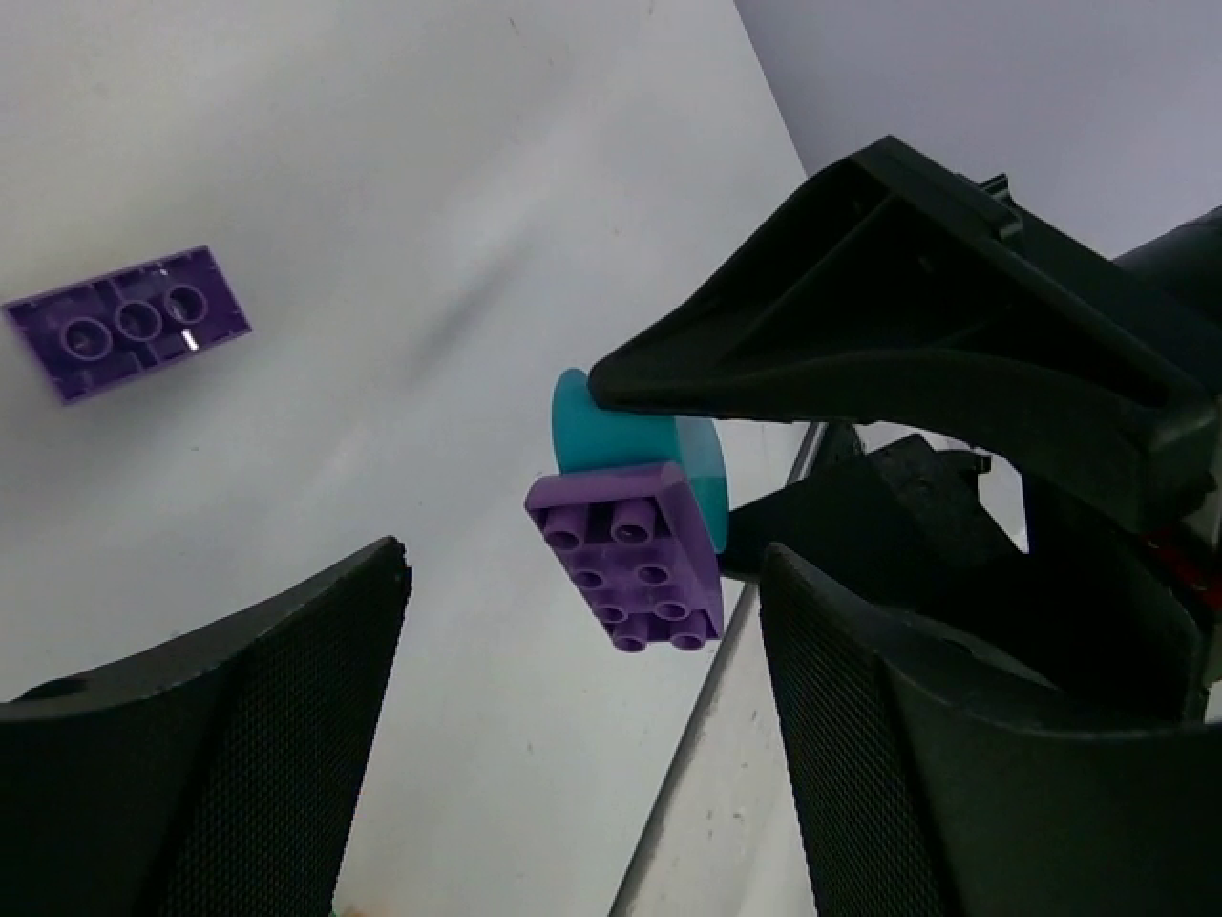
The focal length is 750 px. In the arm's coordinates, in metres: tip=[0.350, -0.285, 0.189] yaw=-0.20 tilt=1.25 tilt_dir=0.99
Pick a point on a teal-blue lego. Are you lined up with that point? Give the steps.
Teal-blue lego: at (592, 438)
Spot straight below the gripper: (224, 570)
Gap right in the image ≈ 0.020 m
Gap up in the image ≈ 0.029 m
Image right, in the arm's axes = (cos(yaw), sin(yaw)) = (cos(-0.20), sin(-0.20)) = (0.980, -0.199)
Image up, in the arm's axes = (-sin(yaw), cos(yaw)) = (0.199, 0.980)
Move = gap right × image right + gap up × image up = 0.020 × (0.980, -0.199) + 0.029 × (0.199, 0.980) = (0.025, 0.024) m
New position = tip + move = (0.350, -0.285) + (0.025, 0.024) = (0.375, -0.261) m
Distance to move = √(0.025² + 0.024²) = 0.035 m
Lined up (within 0.02 m)? 0.035 ≥ 0.02, so no
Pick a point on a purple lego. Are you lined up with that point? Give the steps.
Purple lego: at (100, 333)
Spot straight below the gripper: (224, 570)
Gap right in the image ≈ -0.053 m
Gap up in the image ≈ 0.069 m
Image right, in the arm's axes = (cos(yaw), sin(yaw)) = (cos(-0.20), sin(-0.20)) = (0.980, -0.199)
Image up, in the arm's axes = (-sin(yaw), cos(yaw)) = (0.199, 0.980)
Move = gap right × image right + gap up × image up = -0.053 × (0.980, -0.199) + 0.069 × (0.199, 0.980) = (-0.038, 0.078) m
New position = tip + move = (0.350, -0.285) + (-0.038, 0.078) = (0.312, -0.207) m
Distance to move = √((-0.038)² + 0.078²) = 0.087 m
Lined up (within 0.02 m)? 0.087 ≥ 0.02, so no
